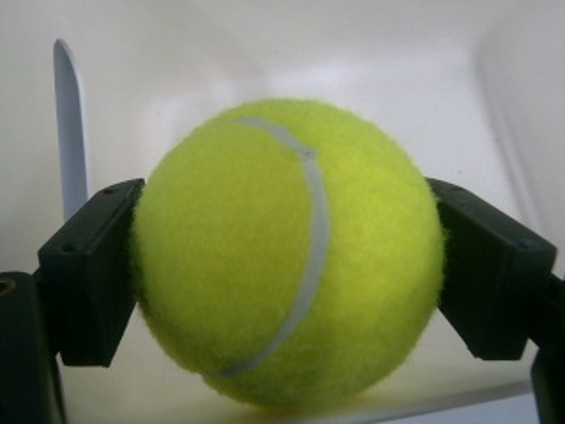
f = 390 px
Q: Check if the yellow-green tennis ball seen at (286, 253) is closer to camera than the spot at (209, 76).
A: yes
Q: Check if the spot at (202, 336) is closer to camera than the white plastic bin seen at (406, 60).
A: yes
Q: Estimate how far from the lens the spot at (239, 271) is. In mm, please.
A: 68 millimetres
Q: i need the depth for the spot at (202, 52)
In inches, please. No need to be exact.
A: 9 inches
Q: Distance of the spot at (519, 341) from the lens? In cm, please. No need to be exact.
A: 8 centimetres
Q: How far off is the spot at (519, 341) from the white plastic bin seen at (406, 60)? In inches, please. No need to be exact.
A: 9 inches
